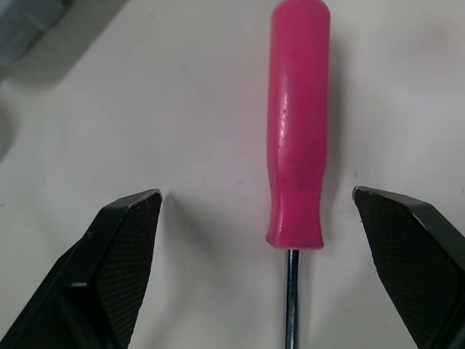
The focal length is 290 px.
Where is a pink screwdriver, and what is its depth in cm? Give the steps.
Position in the image: (299, 61)
Opposite edges: (268, 173), (323, 174)
Size in the image = √((323 − 268)² + (174 − 173)²) = 55 px
Physical size ≈ 1.8 cm
Distance from the camera = focal length × physical size ÷ size in the image = 290 × 1.8 ÷ 55 = 9.5 cm
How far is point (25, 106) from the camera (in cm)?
10.9
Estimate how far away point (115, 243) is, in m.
0.064
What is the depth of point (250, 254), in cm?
10.5
